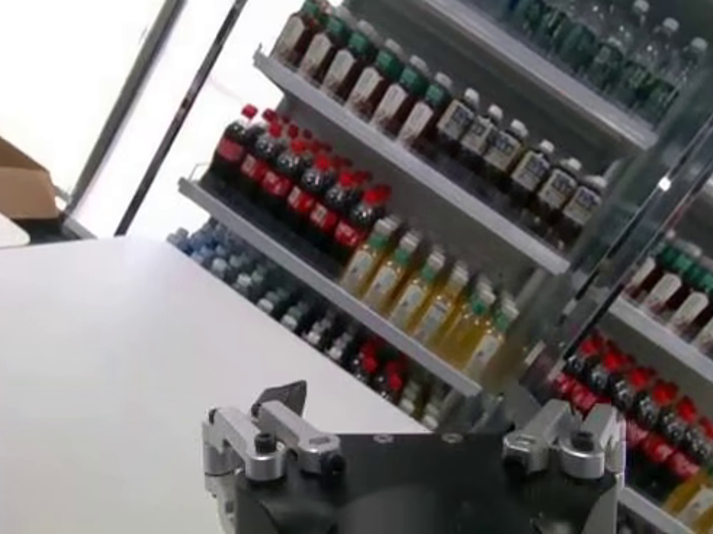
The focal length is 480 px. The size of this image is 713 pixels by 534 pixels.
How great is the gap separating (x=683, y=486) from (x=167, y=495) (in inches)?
48.76

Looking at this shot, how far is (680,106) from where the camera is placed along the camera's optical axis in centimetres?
99.8

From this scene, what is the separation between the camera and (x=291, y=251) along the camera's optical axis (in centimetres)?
116.3

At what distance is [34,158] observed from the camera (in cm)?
199.9

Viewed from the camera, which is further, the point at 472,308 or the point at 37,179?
the point at 37,179

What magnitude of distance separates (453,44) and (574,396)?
3.186ft

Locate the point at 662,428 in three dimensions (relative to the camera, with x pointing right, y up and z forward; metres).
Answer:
(0.716, -0.377, 1.071)

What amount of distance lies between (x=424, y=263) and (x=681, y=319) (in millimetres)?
607

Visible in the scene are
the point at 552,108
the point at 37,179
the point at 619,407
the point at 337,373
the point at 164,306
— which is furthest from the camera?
the point at 37,179

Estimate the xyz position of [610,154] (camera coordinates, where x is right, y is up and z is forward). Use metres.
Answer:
(0.642, 0.284, 1.178)

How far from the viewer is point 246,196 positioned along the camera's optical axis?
3.919 ft

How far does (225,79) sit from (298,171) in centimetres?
77.7

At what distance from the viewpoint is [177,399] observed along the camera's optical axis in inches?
16.01

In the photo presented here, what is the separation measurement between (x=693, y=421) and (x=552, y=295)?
18.53 inches

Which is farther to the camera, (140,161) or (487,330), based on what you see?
(140,161)

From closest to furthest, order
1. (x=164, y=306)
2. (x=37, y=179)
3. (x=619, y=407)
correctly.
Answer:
(x=164, y=306), (x=619, y=407), (x=37, y=179)

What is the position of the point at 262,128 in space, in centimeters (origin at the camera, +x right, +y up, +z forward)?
(-23.3, 34.5, 121.1)

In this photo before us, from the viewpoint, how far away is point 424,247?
4.066 ft

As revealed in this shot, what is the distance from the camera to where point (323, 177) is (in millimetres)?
1158

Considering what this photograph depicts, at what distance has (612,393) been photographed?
3.567 ft

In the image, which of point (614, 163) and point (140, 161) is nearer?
point (614, 163)

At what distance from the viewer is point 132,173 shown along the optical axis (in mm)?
1920

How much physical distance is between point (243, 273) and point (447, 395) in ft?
2.12
